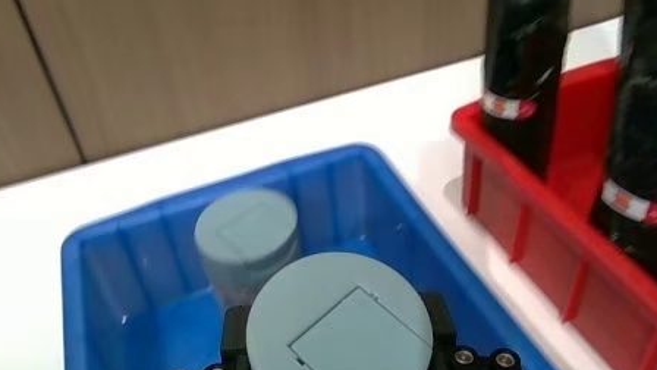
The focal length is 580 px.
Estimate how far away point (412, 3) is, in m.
0.497
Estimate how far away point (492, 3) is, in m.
0.291
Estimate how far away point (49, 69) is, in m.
0.415
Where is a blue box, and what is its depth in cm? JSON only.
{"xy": [141, 306], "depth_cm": 32.1}
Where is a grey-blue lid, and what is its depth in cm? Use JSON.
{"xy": [340, 335], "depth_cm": 15.9}
